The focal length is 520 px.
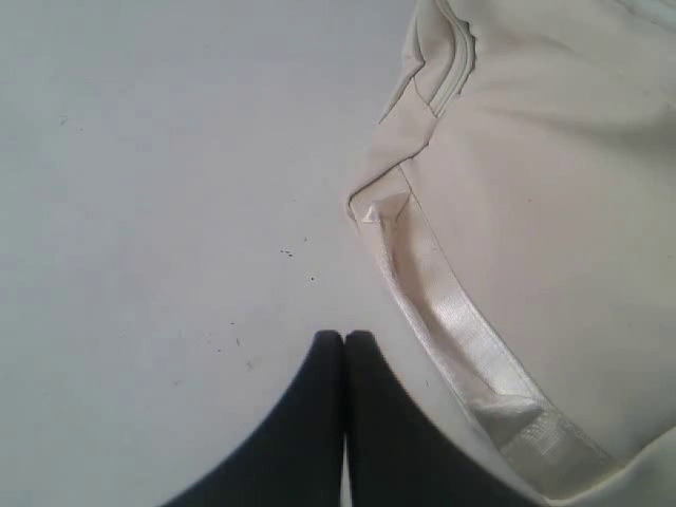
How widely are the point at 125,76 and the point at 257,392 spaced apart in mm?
367

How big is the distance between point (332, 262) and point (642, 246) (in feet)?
0.549

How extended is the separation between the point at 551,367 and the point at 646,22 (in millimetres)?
129

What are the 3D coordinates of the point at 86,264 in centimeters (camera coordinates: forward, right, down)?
(32.2, -15.3, 2.1)

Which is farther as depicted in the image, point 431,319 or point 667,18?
point 431,319

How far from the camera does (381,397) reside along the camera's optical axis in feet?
0.284

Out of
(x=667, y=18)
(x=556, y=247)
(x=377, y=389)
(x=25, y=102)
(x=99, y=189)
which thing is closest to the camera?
(x=377, y=389)

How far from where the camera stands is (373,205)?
30.9 cm

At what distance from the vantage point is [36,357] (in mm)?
276

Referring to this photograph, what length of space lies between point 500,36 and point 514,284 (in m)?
0.120

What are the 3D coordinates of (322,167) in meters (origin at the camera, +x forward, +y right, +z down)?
(0.383, -0.010, -0.046)

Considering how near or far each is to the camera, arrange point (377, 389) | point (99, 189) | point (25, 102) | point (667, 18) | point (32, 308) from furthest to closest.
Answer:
point (25, 102)
point (99, 189)
point (32, 308)
point (667, 18)
point (377, 389)

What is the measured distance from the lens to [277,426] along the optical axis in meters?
0.079

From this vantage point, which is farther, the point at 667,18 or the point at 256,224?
the point at 256,224

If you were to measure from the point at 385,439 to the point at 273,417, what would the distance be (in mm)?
18

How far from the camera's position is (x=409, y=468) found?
67mm

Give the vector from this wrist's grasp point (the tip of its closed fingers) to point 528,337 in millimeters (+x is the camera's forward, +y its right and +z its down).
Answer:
(100, 79, 13)

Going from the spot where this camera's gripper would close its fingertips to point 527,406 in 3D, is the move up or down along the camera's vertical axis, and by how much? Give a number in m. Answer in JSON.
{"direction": "down", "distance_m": 0.039}

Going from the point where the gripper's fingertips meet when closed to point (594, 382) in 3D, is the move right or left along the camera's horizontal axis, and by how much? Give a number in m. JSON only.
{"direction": "right", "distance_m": 0.096}

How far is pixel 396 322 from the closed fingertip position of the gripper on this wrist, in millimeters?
165

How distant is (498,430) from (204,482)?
0.605ft

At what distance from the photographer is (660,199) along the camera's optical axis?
18.9 cm

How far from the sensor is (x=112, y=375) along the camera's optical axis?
0.267m

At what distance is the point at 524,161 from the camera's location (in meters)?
0.244

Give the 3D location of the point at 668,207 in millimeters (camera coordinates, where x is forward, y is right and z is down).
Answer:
(187, 118, -8)

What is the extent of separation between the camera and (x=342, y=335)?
0.913ft

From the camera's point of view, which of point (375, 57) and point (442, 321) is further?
point (375, 57)
